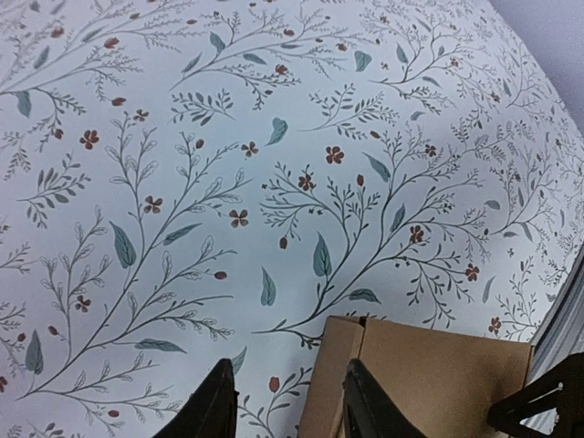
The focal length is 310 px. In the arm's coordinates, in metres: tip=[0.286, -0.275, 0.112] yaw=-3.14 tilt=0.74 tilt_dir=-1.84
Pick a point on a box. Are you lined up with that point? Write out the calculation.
Box: pixel (443, 378)
Going straight down, the gripper lands at: (250, 334)
Error right in the image ≈ 0.116 m
Error up in the image ≈ -0.032 m
Image right, in the arm's axes = (cos(yaw), sin(yaw)) = (cos(-3.14), sin(-3.14)) = (-1.000, -0.002)
Image up, in the arm's axes = (-sin(yaw), cos(yaw)) = (0.002, -1.000)
Move = error right × image right + error up × image up = 0.116 × (-1.000, -0.002) + (-0.032) × (0.002, -1.000) = (-0.116, 0.032) m
New position = tip + move = (0.286, -0.275) + (-0.116, 0.032) = (0.170, -0.243) m
Length of the move = √((-0.116)² + 0.032²) = 0.120 m
Lined up (within 0.02 m)? 0.120 ≥ 0.02, so no
